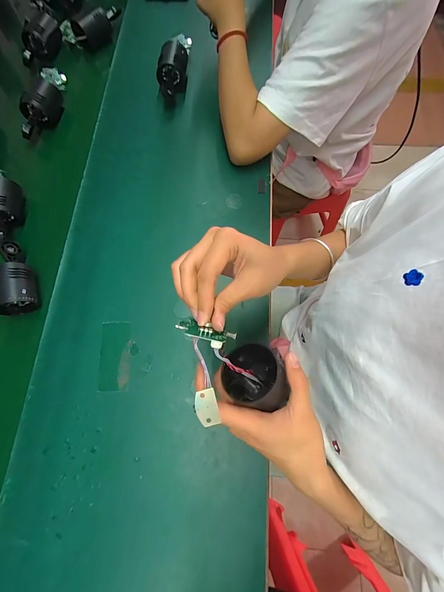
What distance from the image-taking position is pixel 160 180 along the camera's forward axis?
0.509m

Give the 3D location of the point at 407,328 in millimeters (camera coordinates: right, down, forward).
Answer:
(149, 26, 220)

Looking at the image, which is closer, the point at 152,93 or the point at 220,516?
the point at 220,516

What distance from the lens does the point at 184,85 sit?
572 millimetres

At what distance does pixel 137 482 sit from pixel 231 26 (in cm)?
75.7

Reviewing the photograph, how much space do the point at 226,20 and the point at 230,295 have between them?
55.4 centimetres

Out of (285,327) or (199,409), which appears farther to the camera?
(285,327)

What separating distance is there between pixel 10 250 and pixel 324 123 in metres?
0.583

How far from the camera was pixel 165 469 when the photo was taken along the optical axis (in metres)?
0.365

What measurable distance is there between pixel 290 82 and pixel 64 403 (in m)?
0.580

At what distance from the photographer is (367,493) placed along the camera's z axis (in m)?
0.241

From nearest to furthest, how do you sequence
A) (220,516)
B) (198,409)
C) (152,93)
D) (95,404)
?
(198,409)
(220,516)
(95,404)
(152,93)

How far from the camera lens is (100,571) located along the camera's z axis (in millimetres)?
333

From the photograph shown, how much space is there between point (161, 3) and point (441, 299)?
947 mm

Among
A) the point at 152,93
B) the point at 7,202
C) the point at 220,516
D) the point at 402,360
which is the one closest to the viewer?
the point at 402,360

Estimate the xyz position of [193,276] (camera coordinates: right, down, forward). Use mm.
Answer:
(-25, -17, 236)

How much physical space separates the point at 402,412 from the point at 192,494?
11.19 inches

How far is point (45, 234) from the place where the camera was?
595mm

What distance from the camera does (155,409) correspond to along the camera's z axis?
1.271ft

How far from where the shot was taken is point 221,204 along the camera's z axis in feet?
1.603

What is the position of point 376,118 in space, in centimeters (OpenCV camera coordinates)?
(33.9, -39.1, 60.2)

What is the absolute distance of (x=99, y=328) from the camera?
421 mm

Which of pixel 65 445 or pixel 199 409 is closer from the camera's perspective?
pixel 199 409
